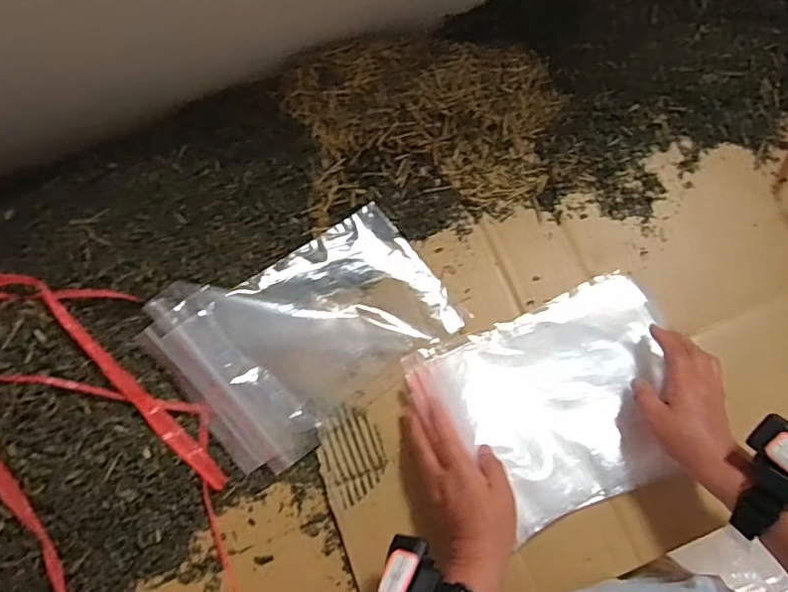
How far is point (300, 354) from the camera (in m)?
0.509
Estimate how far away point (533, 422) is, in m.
0.534
